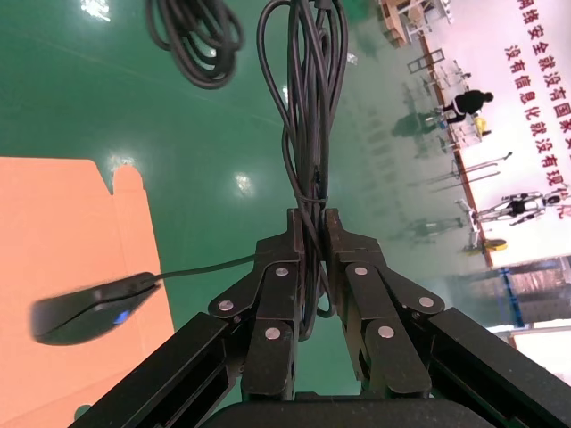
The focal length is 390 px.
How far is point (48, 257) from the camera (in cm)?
43.3
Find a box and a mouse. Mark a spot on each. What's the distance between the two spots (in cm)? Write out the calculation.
Box: at (33, 235), depth ≈ 42.7 cm
Mouse: at (73, 316), depth ≈ 44.2 cm
Gap in the image plane ≈ 10.0 cm
Depth gap = 44.2 - 42.7 = 1.5 cm
Distance = √(gap in the image plane² + depth gap²) = √(10.0² + 1.5²) = 10.1 cm
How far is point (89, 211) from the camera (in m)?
0.48
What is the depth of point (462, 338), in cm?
8.7
